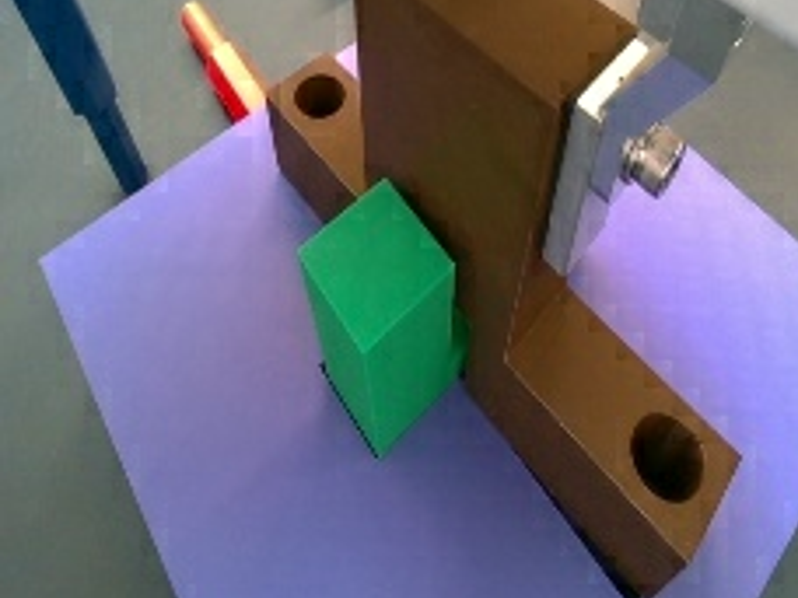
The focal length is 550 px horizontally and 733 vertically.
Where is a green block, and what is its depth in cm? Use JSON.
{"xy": [379, 292], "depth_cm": 14.2}
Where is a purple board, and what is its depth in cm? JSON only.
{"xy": [295, 561], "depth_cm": 16.2}
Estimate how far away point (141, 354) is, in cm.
19.1
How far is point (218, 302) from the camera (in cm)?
20.1
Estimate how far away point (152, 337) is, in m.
0.194
